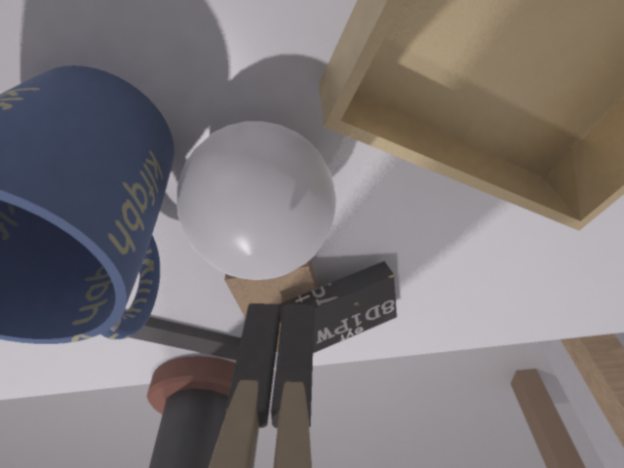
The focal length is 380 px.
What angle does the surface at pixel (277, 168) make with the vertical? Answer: 27 degrees
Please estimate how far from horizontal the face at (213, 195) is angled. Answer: 49 degrees
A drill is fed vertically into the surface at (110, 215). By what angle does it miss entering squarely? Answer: 89 degrees
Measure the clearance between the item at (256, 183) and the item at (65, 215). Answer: 0.006 meters
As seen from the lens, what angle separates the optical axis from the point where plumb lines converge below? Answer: 43 degrees
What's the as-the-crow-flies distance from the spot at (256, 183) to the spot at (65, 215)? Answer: 0.057 meters
